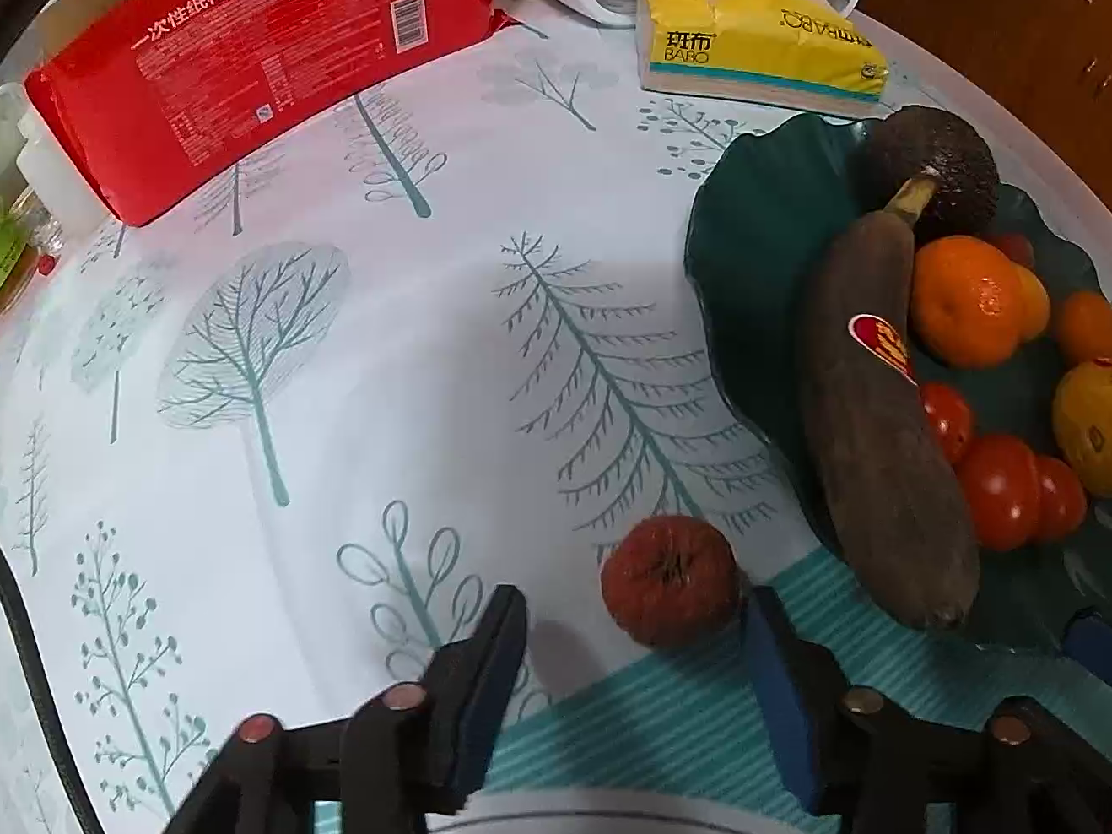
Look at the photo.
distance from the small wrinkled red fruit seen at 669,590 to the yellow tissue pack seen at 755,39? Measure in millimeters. Approx. 261 millimeters
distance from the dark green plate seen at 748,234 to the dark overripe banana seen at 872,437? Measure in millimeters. Approx. 93 millimeters
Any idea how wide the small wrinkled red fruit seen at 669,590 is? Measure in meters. Approx. 0.031 meters
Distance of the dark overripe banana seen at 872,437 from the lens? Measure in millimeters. Approx. 104 millimeters
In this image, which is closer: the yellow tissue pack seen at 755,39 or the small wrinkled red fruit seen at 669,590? The small wrinkled red fruit
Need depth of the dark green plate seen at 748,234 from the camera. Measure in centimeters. Approx. 16.0 centimeters
